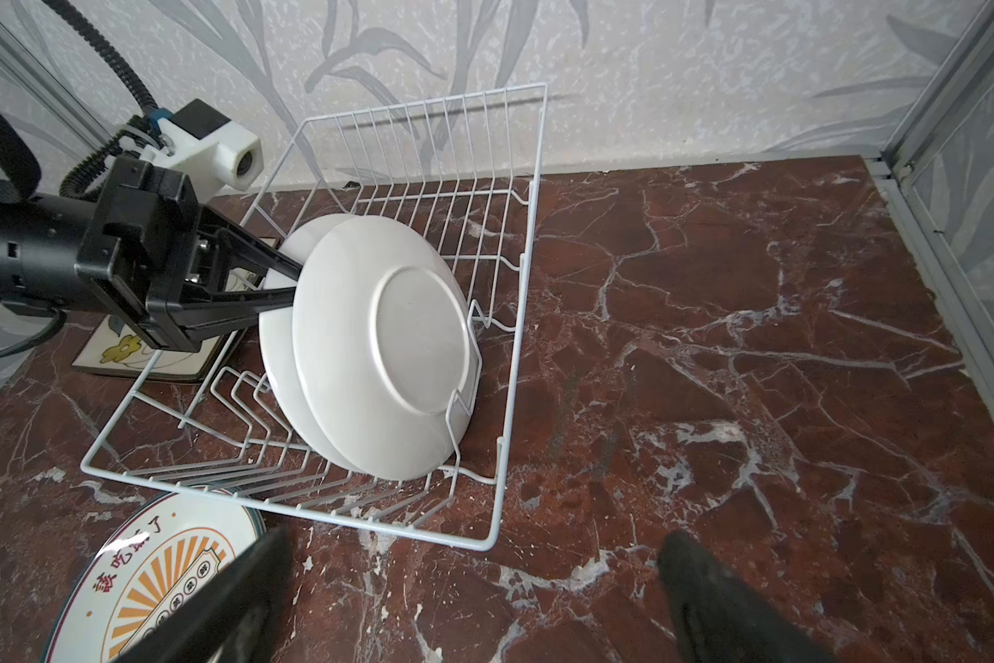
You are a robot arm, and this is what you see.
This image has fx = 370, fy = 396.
Measured against the claw, the round white plate at pixel column 186, row 535 lies left.
Measured left/right from the fingertips, the plain-backed round plate at pixel column 385, row 348 sits fifty-seven millimetres left.
Measured along the approach axis, the fingertips are short of the plain-backed round plate at pixel column 385, row 348 by one hundred seventy-four millimetres.
The camera depth at the round white plate at pixel column 186, row 535 is three hundred fifty millimetres.
